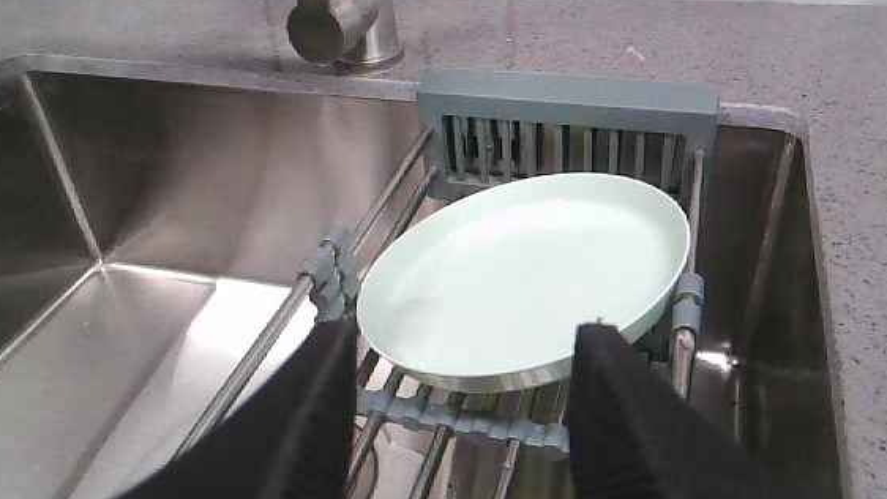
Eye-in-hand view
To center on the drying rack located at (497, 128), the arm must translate right.
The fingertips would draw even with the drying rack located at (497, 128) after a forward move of 16 in.
